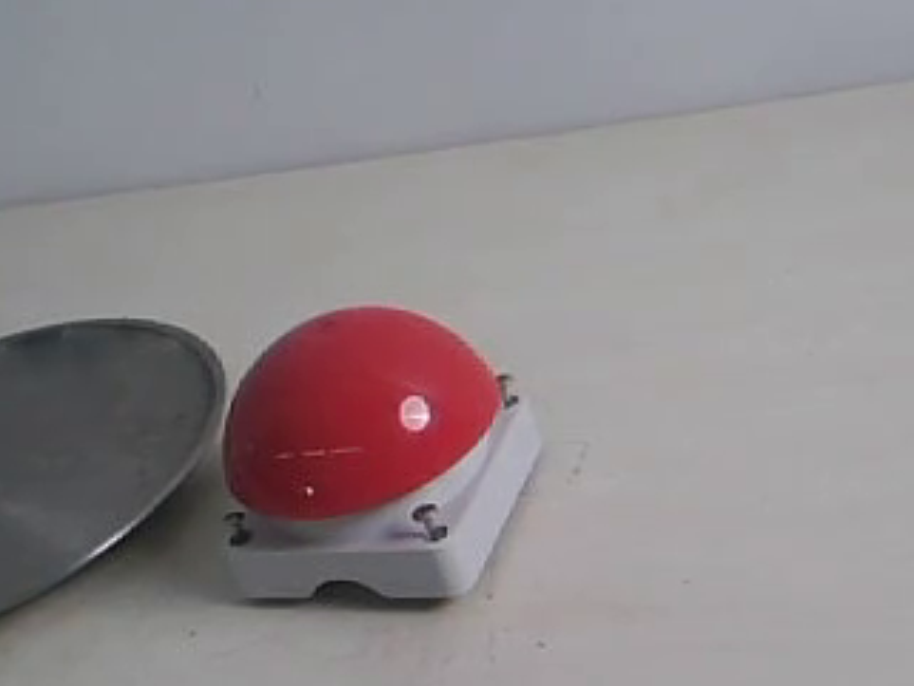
The breadth of the red button @ <365, 405> is about 9.0 cm.
